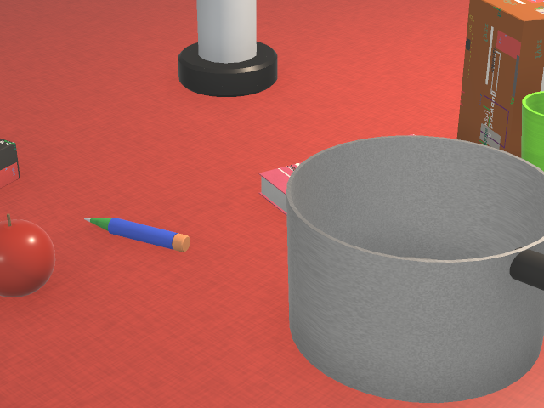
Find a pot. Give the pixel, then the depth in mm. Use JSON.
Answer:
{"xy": [414, 302], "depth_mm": 654}

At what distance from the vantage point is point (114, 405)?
692mm

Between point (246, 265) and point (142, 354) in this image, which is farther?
point (246, 265)

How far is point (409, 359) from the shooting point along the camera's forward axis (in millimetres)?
677

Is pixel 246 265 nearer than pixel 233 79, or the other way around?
pixel 246 265

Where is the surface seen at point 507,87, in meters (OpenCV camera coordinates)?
(0.228, -0.112, 0.970)

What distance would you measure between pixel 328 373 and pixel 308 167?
160 mm

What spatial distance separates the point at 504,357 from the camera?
2.269 feet

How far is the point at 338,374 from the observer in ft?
2.33

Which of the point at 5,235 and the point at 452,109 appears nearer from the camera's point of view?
the point at 5,235

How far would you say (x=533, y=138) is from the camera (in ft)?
2.95

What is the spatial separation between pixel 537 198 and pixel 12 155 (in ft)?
1.68

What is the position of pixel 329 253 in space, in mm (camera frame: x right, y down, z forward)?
(38, 33, 670)

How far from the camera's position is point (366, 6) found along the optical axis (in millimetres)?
1529

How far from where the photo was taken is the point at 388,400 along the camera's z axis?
696 millimetres

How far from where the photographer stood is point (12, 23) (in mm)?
1455

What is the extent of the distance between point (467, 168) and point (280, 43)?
61.3cm

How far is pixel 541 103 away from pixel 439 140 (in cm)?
17.6
